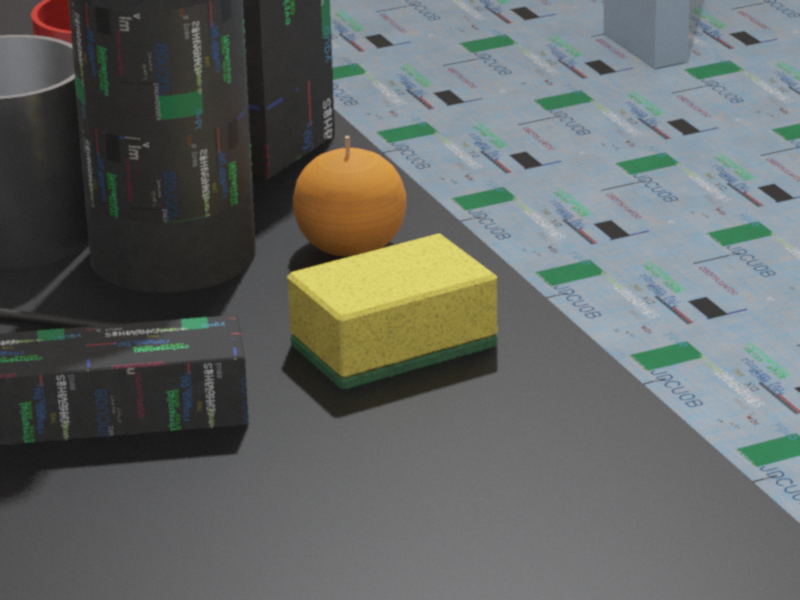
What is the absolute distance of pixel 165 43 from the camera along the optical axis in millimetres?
1367

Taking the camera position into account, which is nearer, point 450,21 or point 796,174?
point 796,174

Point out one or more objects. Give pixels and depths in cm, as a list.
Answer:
- sponge [392, 310]: 132.6 cm

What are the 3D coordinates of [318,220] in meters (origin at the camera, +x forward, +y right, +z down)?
(1.434, -0.042, -0.041)

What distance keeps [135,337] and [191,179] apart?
0.127 metres

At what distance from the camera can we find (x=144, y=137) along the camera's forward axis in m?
1.390

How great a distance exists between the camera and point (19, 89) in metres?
1.504

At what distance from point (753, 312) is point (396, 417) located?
1955 millimetres

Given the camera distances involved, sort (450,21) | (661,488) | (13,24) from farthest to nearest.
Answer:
1. (450,21)
2. (13,24)
3. (661,488)

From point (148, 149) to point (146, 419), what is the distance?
0.540ft

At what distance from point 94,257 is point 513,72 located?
247.5 centimetres

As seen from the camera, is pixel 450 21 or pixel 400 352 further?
pixel 450 21

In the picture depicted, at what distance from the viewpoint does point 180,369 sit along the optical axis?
1285 mm

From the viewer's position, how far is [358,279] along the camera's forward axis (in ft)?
4.422

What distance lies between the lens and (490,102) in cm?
379.0

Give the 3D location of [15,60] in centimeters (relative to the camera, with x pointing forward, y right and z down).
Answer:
(149.6, -20.8, -13.0)

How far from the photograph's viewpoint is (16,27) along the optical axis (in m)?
1.769

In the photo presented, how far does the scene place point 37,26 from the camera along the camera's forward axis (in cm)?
150.9
